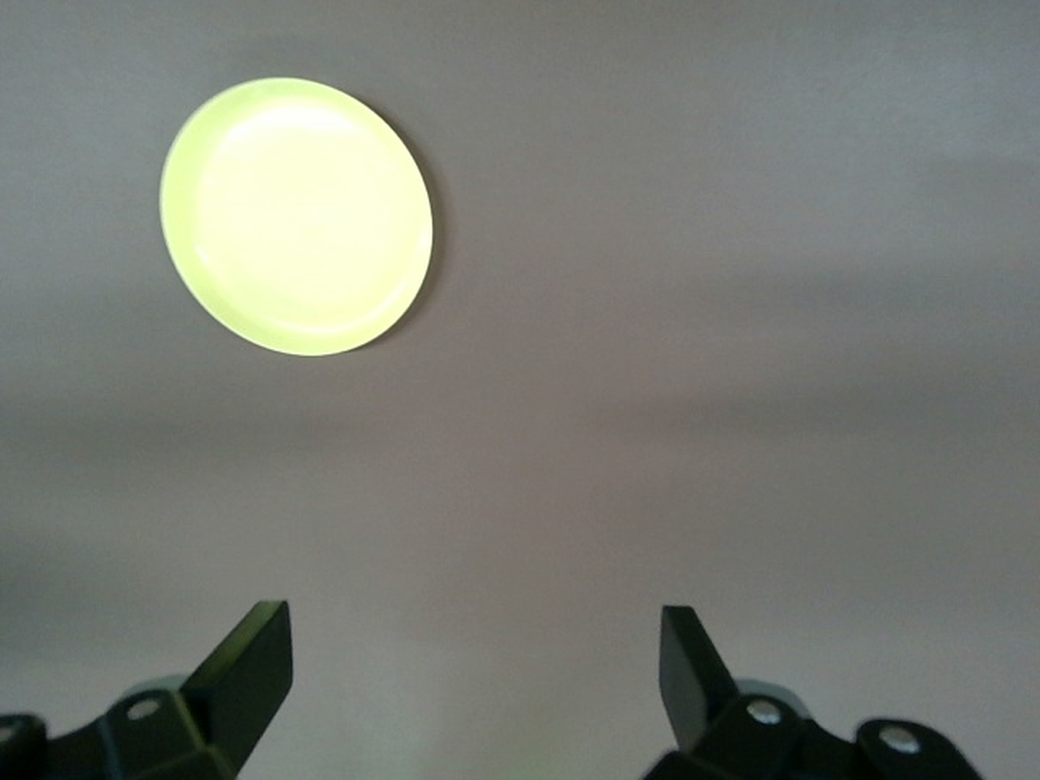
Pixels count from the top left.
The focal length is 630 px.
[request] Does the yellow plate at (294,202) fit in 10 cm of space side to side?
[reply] no
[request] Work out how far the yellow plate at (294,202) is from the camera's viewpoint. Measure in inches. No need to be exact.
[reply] approx. 17 in
